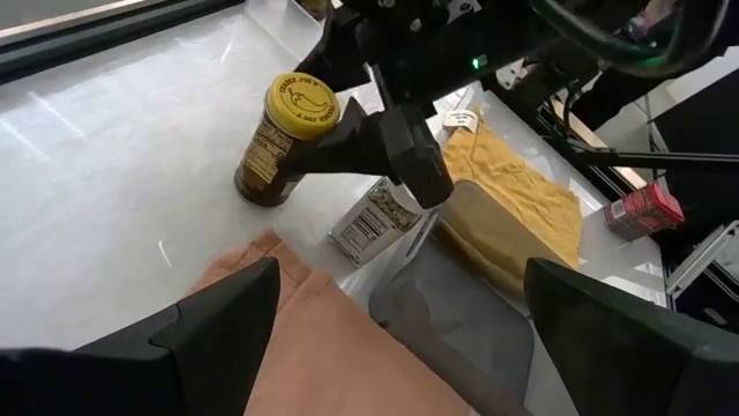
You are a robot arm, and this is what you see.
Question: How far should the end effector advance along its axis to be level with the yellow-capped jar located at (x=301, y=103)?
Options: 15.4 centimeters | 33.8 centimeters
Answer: 15.4 centimeters

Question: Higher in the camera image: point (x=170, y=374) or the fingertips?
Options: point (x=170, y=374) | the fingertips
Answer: the fingertips

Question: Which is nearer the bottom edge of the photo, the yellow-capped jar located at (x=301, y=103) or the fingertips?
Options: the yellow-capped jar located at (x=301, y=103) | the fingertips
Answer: the fingertips

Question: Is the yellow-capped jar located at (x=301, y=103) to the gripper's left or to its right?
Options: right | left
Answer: left

